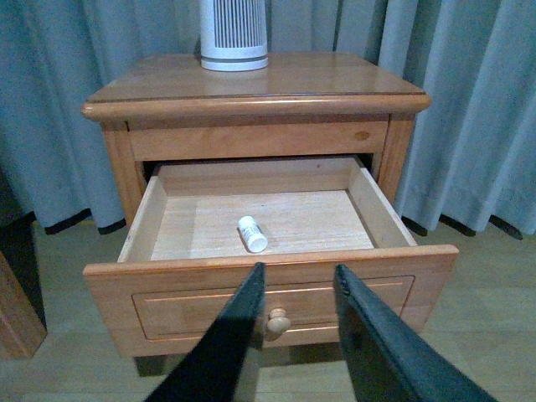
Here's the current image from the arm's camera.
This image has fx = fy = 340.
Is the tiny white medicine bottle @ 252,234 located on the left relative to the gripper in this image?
yes
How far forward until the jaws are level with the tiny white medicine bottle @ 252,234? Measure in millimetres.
307
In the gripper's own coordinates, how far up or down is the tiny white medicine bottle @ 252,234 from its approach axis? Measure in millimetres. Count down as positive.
198
